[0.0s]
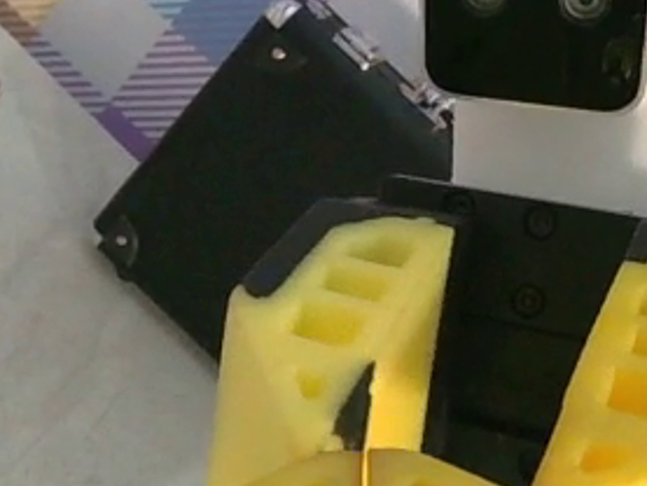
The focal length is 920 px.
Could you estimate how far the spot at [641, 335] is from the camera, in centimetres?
Approximately 12.9 cm.
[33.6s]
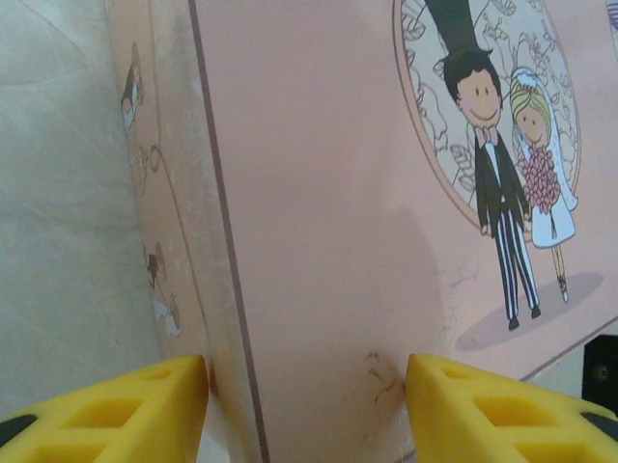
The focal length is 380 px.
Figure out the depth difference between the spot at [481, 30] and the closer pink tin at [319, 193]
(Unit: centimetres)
Looks like 4.0 cm.
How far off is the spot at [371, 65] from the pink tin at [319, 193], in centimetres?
They're about 4.1 cm apart.
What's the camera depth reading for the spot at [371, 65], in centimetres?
About 10.2 cm.
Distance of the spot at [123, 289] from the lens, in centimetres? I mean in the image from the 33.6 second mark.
13.9 cm from the camera.
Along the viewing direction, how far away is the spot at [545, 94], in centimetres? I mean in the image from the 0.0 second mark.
The depth is 16.8 cm.
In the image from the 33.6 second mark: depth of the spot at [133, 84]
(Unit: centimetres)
Depth: 12.0 cm.
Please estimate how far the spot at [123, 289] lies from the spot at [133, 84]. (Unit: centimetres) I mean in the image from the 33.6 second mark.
roughly 7.2 cm
